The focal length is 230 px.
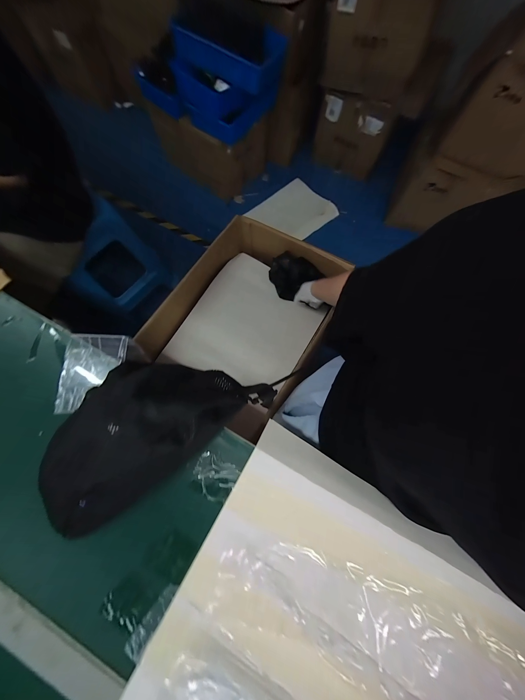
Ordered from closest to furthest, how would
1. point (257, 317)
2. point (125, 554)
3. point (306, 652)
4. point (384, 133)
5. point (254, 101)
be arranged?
point (306, 652) → point (125, 554) → point (257, 317) → point (254, 101) → point (384, 133)

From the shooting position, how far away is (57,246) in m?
0.642

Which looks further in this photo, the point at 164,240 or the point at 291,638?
the point at 164,240

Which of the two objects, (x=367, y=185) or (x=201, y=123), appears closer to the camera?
(x=201, y=123)

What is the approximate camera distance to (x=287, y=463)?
34.3 centimetres

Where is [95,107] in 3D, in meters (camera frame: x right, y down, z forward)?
(-0.914, -1.331, 1.268)

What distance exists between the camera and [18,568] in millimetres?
299

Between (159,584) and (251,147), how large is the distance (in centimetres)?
148.4

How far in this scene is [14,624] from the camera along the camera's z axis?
27.3cm

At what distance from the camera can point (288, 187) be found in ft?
4.304

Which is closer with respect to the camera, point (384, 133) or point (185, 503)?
point (185, 503)

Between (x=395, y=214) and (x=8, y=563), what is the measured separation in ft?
5.559

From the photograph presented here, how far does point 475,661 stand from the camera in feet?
0.891

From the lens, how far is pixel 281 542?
313mm

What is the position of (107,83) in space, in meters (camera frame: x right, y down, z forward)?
(-0.791, -1.358, 1.178)

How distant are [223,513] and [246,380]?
452mm

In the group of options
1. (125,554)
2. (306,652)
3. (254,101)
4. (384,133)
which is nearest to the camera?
(306,652)

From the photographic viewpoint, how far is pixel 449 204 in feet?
3.630

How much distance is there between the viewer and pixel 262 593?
11.43 inches

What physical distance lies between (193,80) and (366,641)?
154.2 centimetres

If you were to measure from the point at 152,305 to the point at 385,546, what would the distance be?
1.128m

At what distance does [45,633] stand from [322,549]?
0.348 m

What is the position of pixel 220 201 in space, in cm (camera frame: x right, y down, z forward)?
(-25.1, -88.4, 138.0)
